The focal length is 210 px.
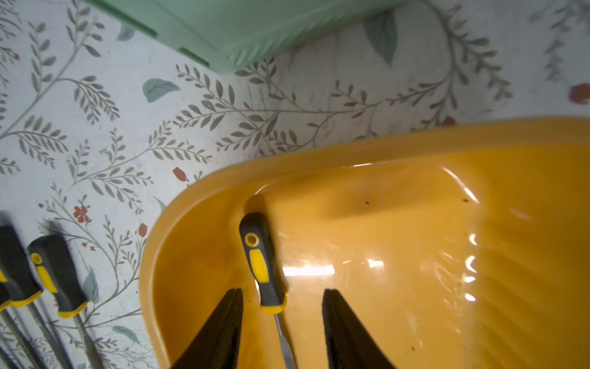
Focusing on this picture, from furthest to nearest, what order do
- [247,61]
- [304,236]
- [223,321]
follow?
1. [304,236]
2. [247,61]
3. [223,321]

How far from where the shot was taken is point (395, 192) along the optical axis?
0.119 metres

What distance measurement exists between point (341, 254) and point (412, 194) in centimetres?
5.2

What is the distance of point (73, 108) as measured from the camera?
127 millimetres

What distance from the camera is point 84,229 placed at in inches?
5.85

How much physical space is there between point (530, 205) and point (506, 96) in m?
0.051

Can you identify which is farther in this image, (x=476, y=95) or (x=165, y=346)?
(x=476, y=95)

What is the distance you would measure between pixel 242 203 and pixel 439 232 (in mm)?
114

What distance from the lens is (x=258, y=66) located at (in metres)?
0.114

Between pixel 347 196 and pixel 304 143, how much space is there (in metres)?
0.038

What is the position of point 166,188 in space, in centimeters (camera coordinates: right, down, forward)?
(-8.6, 0.2, 13.5)

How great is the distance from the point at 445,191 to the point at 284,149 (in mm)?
90

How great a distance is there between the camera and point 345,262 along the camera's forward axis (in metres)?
0.132

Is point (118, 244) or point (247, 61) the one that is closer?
point (247, 61)

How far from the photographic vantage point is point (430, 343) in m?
0.140

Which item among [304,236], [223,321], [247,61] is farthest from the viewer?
[304,236]

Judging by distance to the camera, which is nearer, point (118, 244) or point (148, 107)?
point (148, 107)

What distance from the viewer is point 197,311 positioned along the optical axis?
0.342 feet

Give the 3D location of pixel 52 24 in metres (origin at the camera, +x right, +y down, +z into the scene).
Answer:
(-0.146, -0.090, 0.116)

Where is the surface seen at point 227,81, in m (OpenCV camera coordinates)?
(-0.039, -0.055, 0.117)

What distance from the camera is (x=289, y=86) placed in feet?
0.377

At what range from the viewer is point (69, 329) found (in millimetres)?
174

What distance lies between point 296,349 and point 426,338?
86mm
